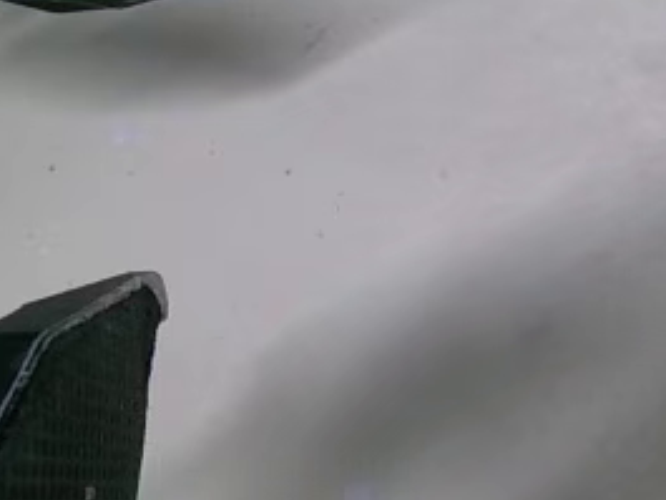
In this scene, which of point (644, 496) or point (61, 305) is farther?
point (644, 496)

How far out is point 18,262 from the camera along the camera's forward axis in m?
0.19

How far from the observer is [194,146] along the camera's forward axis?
195 mm

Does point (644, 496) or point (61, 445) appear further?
point (644, 496)

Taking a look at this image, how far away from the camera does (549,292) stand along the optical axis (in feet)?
0.52

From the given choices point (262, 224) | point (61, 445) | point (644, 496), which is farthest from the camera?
point (262, 224)

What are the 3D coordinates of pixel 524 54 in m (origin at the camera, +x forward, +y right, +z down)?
(0.192, 0.038, -0.038)

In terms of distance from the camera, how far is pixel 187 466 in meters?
0.15

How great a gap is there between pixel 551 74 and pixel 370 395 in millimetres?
75

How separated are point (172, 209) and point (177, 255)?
0.036 feet

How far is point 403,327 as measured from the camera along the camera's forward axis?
159mm

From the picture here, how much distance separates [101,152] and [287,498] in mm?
87

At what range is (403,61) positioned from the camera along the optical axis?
19.8 cm

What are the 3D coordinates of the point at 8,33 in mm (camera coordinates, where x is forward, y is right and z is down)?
(228, -72, -49)

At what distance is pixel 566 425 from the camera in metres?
0.14

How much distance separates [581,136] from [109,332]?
0.11 m

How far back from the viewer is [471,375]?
0.497ft

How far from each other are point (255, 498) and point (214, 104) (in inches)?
3.41

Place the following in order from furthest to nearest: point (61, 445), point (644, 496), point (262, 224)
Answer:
point (262, 224)
point (644, 496)
point (61, 445)

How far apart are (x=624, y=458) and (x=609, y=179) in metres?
0.05

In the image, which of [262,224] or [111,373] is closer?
[111,373]

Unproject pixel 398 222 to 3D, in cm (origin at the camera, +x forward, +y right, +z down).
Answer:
(17.3, 1.2, -0.5)

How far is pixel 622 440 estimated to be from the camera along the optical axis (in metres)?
0.14
